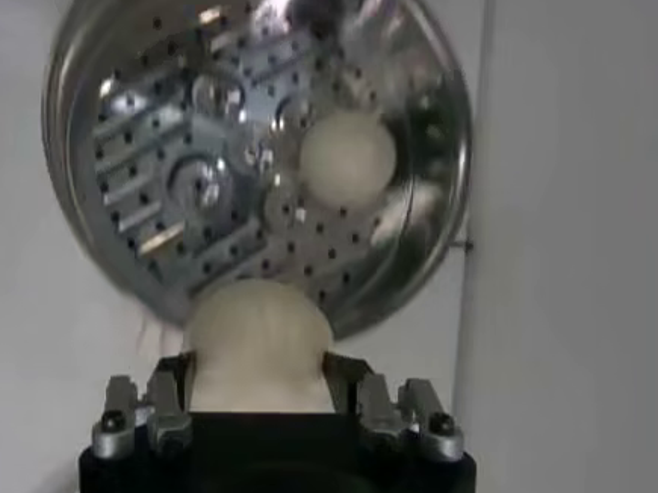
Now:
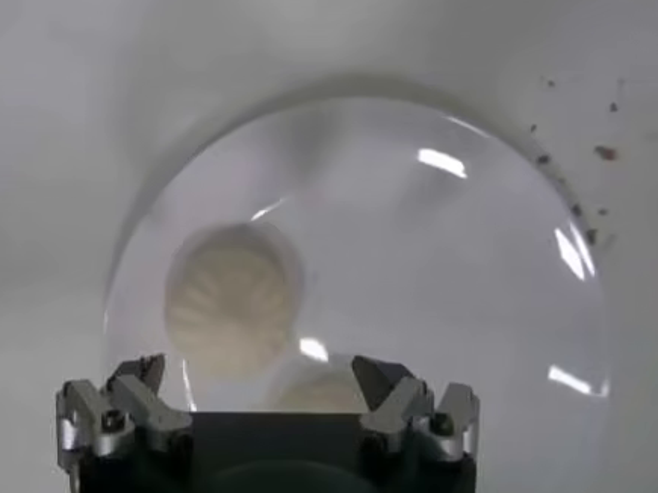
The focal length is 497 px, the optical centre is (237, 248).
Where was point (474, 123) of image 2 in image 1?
hidden
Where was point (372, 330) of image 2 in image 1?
out of view
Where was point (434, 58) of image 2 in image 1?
hidden
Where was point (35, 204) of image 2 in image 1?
out of view
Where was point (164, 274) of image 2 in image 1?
out of view
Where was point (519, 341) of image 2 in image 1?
out of view
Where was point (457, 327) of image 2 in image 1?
out of view
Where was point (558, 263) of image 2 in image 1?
out of view
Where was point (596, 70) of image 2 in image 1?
hidden
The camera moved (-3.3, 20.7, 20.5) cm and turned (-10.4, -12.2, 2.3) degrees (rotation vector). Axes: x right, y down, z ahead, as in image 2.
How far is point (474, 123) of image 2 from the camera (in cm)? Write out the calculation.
In image 1: hidden, so can't triangulate
Estimated depth ≈ 32.5 cm
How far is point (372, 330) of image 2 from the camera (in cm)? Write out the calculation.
In image 1: out of view, so can't triangulate
Estimated depth ≈ 33.0 cm
